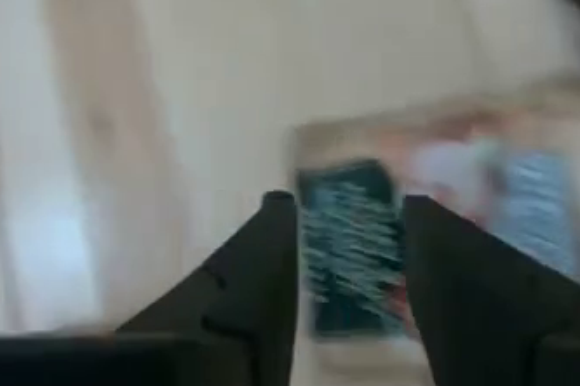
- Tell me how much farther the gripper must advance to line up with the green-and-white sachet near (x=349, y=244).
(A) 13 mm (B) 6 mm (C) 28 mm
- (C) 28 mm
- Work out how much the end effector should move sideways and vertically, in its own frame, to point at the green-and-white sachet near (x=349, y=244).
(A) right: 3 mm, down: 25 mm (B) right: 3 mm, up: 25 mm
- (A) right: 3 mm, down: 25 mm
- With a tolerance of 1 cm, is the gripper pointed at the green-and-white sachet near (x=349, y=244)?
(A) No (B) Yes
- (A) No
